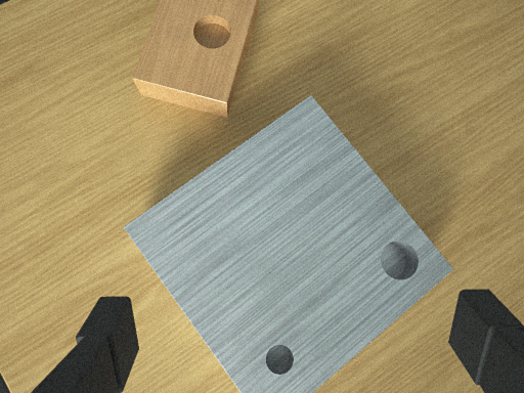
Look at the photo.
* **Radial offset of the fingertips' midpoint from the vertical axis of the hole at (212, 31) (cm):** 19 centimeters
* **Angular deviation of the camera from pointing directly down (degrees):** 11°
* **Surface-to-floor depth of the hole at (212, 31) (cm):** 1 centimeter
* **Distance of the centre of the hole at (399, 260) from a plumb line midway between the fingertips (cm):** 9 centimeters
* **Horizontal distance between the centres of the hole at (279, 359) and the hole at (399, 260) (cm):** 10 centimeters
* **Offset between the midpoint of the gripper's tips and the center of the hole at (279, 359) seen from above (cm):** 4 centimeters
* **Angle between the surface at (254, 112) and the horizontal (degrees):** 0°
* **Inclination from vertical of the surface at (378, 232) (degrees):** 90°
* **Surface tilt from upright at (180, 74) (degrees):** 90°
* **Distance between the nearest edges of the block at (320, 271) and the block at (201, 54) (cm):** 3 centimeters
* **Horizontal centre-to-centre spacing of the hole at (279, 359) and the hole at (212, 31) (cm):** 23 centimeters
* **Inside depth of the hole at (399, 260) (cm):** 2 centimeters
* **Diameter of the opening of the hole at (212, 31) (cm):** 3 centimeters
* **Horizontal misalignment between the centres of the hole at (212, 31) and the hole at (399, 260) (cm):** 20 centimeters
